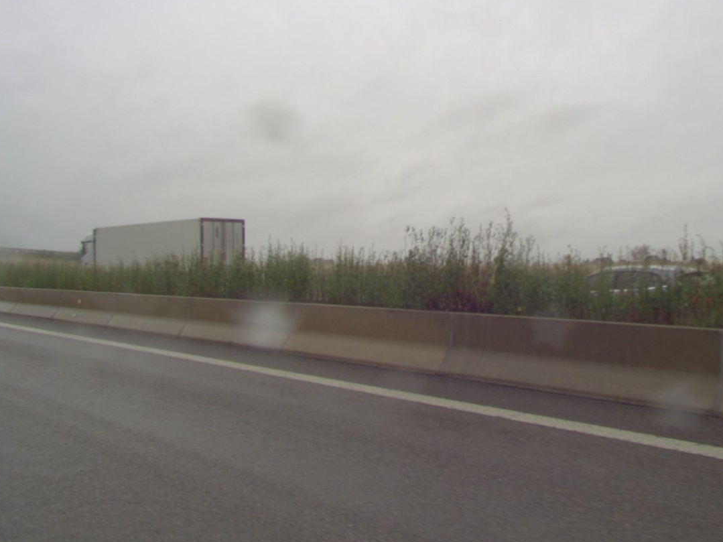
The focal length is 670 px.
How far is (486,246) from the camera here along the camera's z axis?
29.5 feet

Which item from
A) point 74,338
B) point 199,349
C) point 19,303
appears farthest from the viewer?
point 19,303

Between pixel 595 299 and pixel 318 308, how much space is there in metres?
4.38

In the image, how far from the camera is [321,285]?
42.3ft

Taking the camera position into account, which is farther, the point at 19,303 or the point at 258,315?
the point at 19,303

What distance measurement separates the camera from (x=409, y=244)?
10.0 m

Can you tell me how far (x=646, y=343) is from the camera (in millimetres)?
6518

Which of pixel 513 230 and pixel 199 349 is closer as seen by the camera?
pixel 513 230

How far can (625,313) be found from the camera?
7.71 meters

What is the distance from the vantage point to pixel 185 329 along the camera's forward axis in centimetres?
1371

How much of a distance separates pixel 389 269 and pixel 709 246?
5.27 metres

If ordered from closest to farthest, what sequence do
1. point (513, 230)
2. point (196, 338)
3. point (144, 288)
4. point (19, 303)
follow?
1. point (513, 230)
2. point (196, 338)
3. point (144, 288)
4. point (19, 303)

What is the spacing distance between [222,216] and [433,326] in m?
28.4

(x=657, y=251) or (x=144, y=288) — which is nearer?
(x=657, y=251)

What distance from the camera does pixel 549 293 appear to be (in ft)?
28.7

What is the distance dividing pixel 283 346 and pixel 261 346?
66 cm

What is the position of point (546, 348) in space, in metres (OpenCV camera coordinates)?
(2.12, 0.87, 7.45)

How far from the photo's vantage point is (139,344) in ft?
43.8

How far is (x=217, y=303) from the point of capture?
13062 millimetres

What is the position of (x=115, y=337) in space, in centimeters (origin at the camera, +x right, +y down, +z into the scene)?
(-498, 133, 1478)

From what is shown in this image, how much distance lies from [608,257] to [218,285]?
29.4 ft

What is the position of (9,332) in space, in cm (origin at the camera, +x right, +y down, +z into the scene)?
(-803, 136, 1695)

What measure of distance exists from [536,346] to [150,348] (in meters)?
7.80
